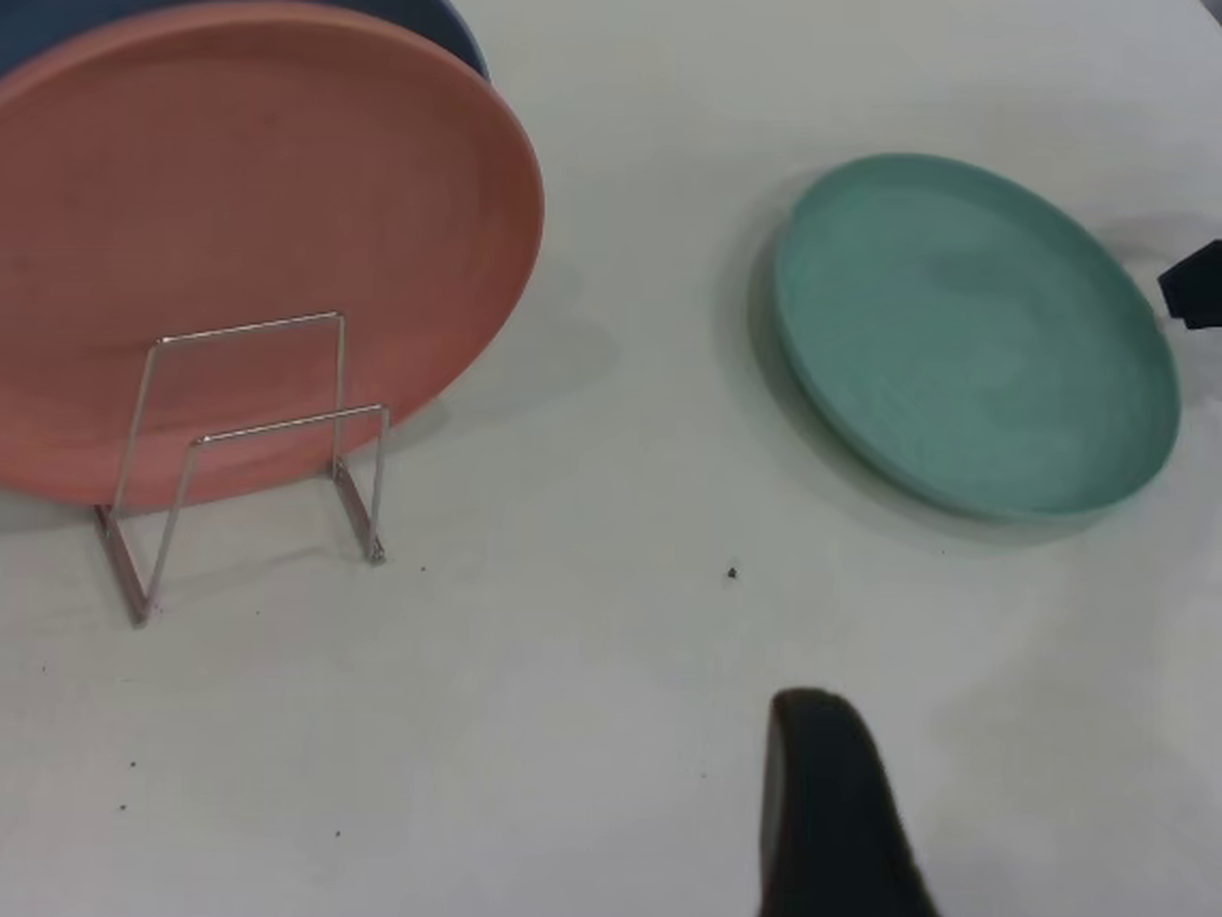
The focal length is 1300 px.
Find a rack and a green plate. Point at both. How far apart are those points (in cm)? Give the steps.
Rack: pixel (289, 424), depth ≈ 46.0 cm
Green plate: pixel (966, 332), depth ≈ 60.6 cm
Difference across the image ≈ 28.7 cm
Depth difference = 60.6 - 46.0 = 14.6 cm
Distance = √(difference across the image² + depth difference²) = √(28.7² + 14.6²) = 32.2 cm
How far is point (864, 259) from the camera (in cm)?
61.2
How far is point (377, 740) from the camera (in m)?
0.441
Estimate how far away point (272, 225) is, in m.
0.410
